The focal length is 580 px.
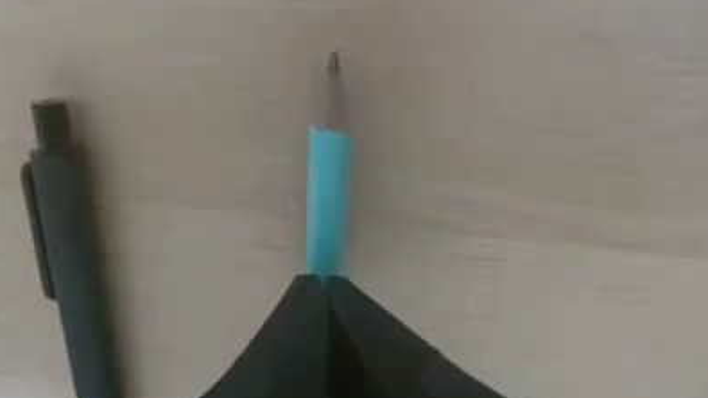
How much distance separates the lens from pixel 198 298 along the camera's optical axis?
11.9 centimetres

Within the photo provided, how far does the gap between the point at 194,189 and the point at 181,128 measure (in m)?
0.012

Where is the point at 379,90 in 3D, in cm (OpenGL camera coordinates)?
(0.4, 1.9, -10.3)

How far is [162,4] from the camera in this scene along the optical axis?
0.098m

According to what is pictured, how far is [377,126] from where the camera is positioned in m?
0.106

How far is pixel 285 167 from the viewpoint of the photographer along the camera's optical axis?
0.356 ft

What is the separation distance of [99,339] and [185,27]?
66 millimetres

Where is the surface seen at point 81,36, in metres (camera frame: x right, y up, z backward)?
(-0.049, 0.029, -0.100)

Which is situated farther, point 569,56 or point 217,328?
point 217,328

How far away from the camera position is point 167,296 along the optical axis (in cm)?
11.9

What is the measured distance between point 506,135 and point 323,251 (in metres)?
0.038

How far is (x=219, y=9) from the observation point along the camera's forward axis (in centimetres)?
9.8

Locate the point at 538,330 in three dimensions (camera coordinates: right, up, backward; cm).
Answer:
(3.6, -2.6, -12.1)

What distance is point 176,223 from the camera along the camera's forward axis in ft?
0.370

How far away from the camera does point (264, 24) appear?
0.325ft

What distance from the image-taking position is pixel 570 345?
122 mm

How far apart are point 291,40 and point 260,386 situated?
0.199 feet

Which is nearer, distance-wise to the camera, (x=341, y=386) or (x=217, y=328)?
(x=341, y=386)

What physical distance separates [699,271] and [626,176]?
0.024m

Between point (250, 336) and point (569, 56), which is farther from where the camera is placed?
point (250, 336)

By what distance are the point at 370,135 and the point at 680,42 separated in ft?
0.169
